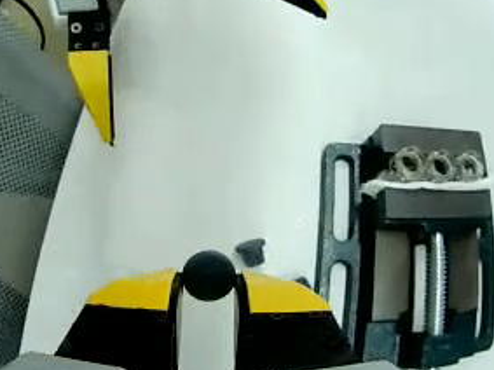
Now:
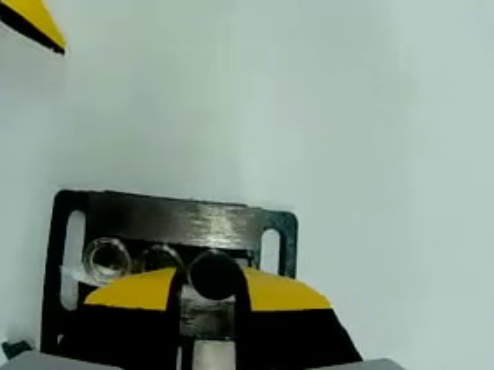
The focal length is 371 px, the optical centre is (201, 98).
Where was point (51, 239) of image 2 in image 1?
[322, 187]
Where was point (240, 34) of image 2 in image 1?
[417, 38]
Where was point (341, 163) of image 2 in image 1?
out of view
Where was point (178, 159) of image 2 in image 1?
[402, 121]
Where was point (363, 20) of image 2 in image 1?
[487, 30]
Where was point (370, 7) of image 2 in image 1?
[489, 21]
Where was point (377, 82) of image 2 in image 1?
out of view
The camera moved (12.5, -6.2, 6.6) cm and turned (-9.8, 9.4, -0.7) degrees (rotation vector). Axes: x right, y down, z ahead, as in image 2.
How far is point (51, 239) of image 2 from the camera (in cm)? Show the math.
Same point in image 1: (322, 187)
Lens distortion: too large to triangulate
Estimated depth ≈ 18.6 cm
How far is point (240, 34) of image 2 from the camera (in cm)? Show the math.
Same point in image 1: (417, 38)
Lens distortion: too large to triangulate
Estimated depth ≈ 25.2 cm
